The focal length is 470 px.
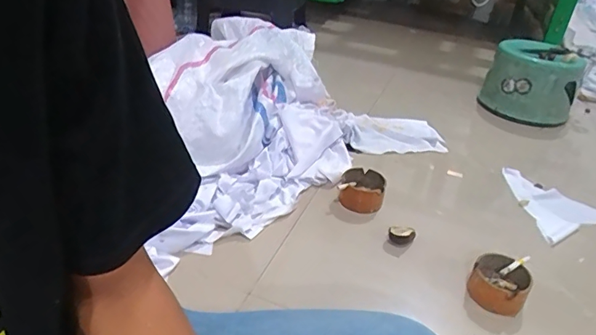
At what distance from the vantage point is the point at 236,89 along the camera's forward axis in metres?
0.91

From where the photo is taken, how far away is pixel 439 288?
0.73 m

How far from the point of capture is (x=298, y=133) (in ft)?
3.24

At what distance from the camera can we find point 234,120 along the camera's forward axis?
0.88m

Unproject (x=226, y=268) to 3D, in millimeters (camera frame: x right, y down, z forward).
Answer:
(-110, 156, 722)

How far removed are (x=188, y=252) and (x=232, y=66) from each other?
1.571 ft

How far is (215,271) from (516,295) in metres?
0.45

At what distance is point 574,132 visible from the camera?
137.5 centimetres

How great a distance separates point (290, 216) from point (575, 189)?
2.871 ft

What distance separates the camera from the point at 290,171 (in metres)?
0.93

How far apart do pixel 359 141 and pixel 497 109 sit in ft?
1.73

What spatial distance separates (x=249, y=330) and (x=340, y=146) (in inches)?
24.27

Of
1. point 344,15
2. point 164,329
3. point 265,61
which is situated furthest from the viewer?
point 344,15

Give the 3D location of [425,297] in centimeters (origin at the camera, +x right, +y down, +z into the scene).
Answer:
(19.4, 19.8, 70.8)

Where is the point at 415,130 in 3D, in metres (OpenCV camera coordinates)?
(0.297, -0.094, 1.181)

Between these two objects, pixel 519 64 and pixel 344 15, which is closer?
pixel 519 64

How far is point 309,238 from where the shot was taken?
31.85 inches

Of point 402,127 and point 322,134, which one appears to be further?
point 402,127

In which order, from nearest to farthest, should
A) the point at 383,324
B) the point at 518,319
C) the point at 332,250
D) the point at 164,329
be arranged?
the point at 164,329, the point at 383,324, the point at 518,319, the point at 332,250

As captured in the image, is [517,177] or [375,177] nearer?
[375,177]

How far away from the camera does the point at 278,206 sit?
0.84 meters

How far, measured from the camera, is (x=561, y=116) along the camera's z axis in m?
1.32

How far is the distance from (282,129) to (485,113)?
2.368ft
